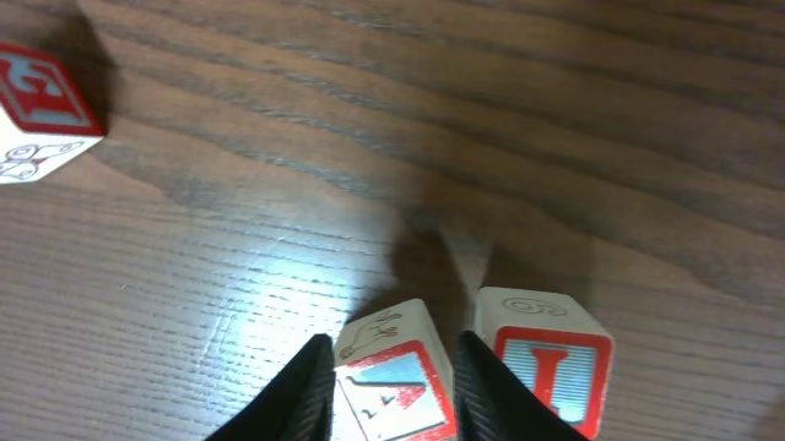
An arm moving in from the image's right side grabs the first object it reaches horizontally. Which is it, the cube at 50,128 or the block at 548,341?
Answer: the block
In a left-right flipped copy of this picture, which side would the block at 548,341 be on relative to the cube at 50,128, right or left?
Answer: left
